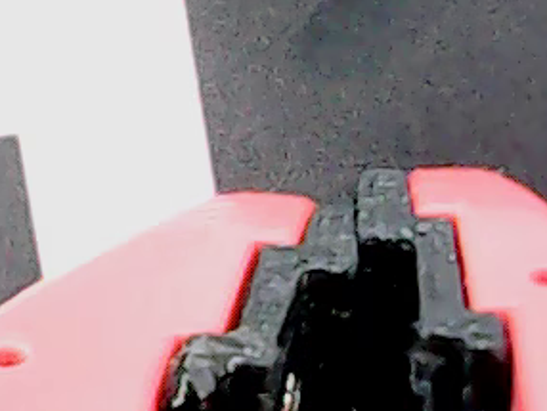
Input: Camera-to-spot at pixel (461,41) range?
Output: 0.09 m
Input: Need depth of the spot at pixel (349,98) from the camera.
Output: 0.09 m
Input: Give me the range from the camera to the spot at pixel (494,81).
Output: 0.09 m
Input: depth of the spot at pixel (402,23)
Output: 0.09 m
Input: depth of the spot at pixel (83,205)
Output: 0.09 m
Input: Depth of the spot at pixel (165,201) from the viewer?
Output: 0.09 m
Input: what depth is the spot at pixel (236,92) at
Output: 0.09 m
